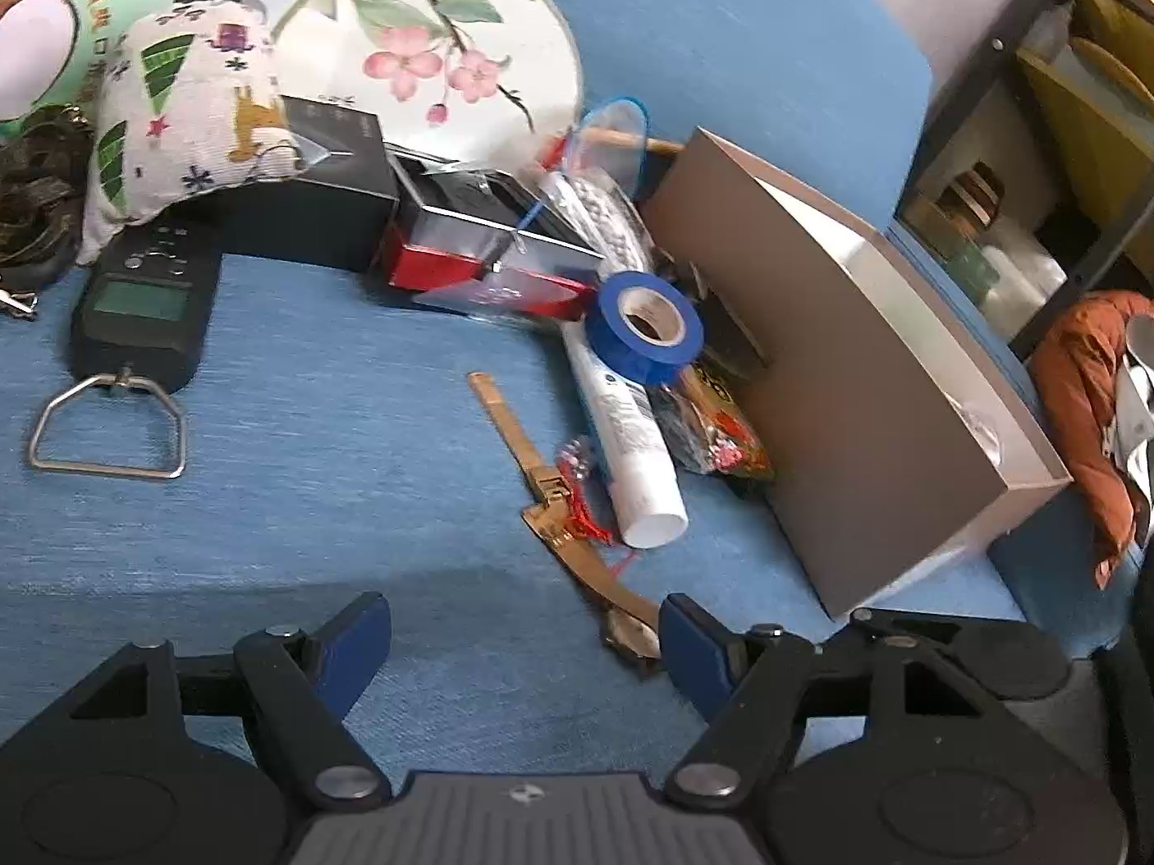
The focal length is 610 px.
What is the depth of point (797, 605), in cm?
27.3
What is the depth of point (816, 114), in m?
0.421
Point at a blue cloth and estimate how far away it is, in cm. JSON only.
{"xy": [713, 12], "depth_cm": 33.6}
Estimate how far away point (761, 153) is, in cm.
42.6
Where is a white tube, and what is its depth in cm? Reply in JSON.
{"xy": [636, 464], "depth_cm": 24.4}
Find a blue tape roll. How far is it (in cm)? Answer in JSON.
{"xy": [631, 331], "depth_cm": 27.4}
